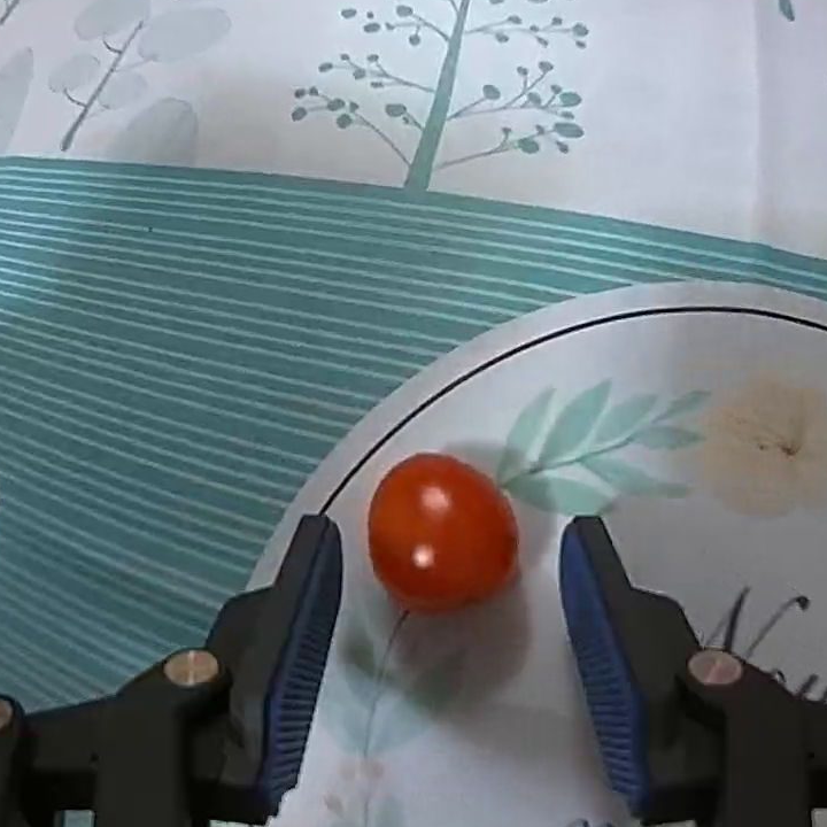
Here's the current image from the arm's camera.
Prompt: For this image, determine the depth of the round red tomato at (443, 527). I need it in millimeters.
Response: 119 millimeters.

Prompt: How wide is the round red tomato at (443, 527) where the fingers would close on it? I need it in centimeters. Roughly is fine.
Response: 3 centimeters.

